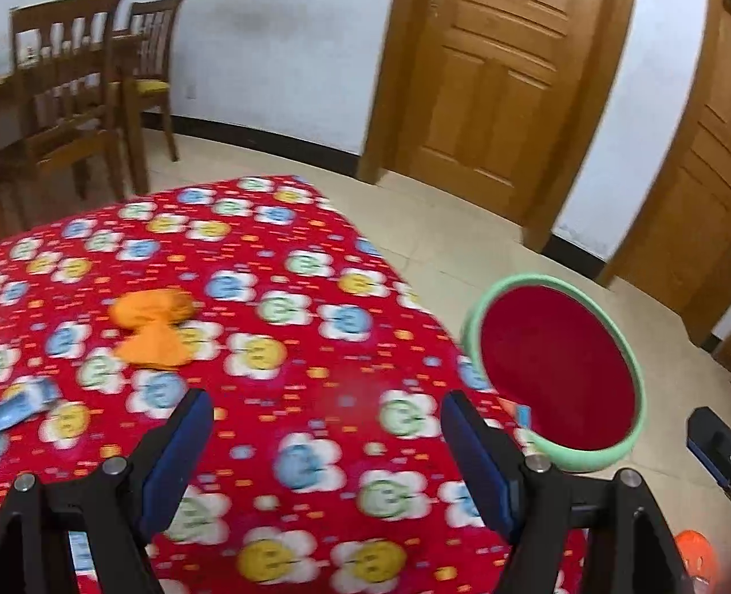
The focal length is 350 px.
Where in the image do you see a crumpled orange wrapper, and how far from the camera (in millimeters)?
(151, 330), 204 millimeters

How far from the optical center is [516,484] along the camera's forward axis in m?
0.069

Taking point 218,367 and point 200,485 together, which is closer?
point 200,485

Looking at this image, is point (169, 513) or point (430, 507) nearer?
point (169, 513)

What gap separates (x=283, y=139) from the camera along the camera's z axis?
1.697 meters

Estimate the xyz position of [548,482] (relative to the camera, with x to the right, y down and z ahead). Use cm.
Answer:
(4.4, 4.3, 6.7)

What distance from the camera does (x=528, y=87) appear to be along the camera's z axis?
1.315m

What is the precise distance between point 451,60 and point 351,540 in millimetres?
1798

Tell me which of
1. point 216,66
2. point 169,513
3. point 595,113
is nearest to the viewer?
point 169,513

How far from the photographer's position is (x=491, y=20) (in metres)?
1.172

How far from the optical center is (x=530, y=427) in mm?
502

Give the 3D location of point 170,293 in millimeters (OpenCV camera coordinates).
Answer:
(-138, -3, 223)

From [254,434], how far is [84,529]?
0.144 meters

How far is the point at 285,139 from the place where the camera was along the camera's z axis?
1.693 metres

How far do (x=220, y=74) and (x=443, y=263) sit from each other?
5.094 feet

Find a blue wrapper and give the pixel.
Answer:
(14,407)

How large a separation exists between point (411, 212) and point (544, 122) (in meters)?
0.821

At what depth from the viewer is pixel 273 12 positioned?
4.095 ft

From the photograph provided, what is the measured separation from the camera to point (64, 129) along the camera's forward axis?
71.0 centimetres
